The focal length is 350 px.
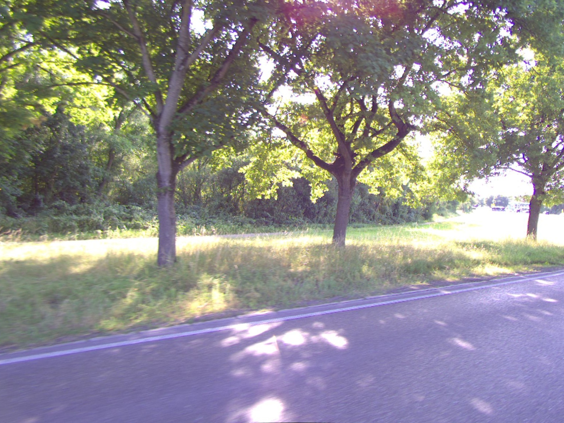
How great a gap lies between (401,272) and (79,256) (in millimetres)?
8943

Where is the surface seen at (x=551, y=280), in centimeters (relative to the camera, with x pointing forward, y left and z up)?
(820, -659, -161)

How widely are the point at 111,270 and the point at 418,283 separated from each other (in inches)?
276

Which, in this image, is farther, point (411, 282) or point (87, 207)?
point (87, 207)

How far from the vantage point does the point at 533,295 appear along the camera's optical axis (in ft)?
21.2

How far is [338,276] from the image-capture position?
8.00 metres

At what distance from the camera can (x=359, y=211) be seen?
43.4m

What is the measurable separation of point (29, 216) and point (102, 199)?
588cm

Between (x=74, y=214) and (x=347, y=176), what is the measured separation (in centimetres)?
1570

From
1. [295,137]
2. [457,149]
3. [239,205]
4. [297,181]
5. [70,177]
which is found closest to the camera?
[295,137]

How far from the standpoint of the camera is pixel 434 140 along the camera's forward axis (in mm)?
21264

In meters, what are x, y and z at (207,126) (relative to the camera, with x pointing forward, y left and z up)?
(8.51, 1.80, 1.98)

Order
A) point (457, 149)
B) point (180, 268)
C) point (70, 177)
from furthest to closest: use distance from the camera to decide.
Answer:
point (70, 177)
point (457, 149)
point (180, 268)

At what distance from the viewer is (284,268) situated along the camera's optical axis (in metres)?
8.36

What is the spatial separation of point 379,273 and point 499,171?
14201 mm

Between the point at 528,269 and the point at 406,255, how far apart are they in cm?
353

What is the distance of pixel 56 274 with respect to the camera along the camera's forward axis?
7.37 meters

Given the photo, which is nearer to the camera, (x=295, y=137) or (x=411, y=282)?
(x=411, y=282)

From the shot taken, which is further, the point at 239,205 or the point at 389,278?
the point at 239,205

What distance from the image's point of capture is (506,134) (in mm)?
18029

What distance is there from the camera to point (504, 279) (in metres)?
8.16

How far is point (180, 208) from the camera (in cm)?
2822

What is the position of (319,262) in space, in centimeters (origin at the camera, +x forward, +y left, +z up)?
(931, -101, -132)
